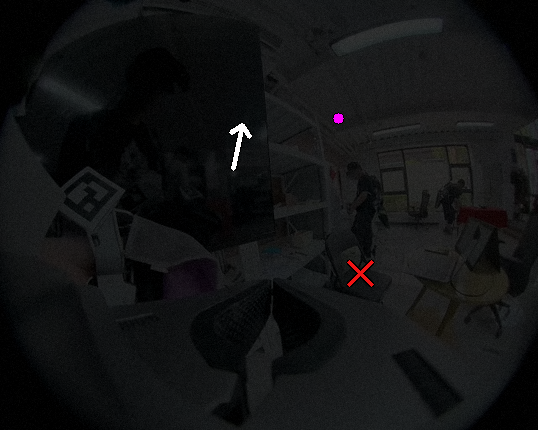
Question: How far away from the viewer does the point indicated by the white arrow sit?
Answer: 21.6 centimetres.

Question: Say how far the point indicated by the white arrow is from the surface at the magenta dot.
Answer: 352.1 centimetres.

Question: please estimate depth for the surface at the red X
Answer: 96.8 centimetres.

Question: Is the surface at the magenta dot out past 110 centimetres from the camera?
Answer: Yes.

